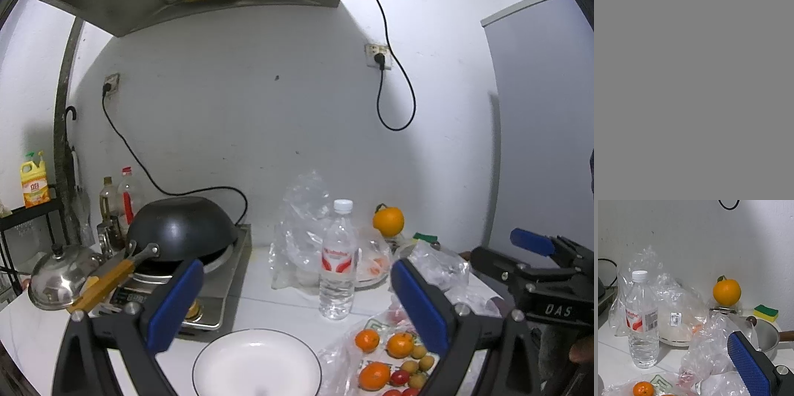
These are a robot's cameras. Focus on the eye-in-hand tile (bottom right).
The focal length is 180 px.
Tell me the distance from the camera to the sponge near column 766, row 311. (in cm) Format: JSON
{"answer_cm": 63.3}

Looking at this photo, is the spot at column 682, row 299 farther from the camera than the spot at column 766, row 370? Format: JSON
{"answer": true}

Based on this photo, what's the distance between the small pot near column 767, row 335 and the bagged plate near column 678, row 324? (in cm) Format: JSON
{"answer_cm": 24.3}

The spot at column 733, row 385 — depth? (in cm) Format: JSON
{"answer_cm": 28.7}

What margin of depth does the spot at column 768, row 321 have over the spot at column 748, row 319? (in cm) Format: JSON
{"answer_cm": 19.8}

